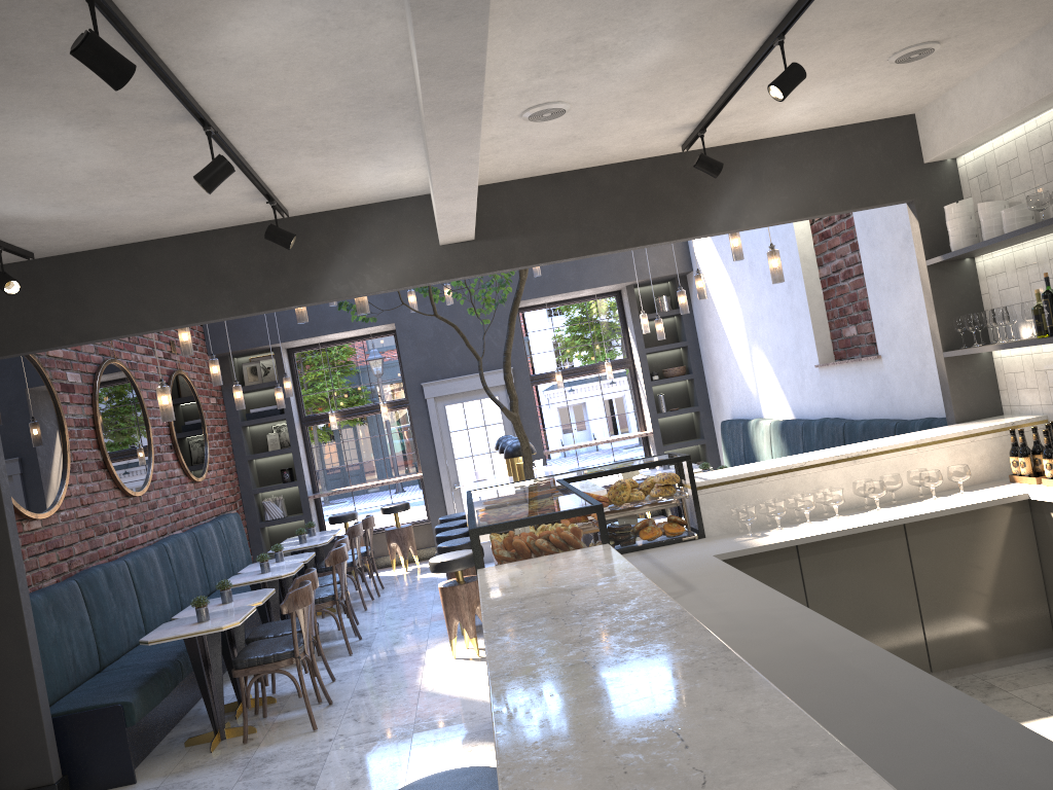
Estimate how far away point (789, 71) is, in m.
3.569
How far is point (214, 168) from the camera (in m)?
3.405
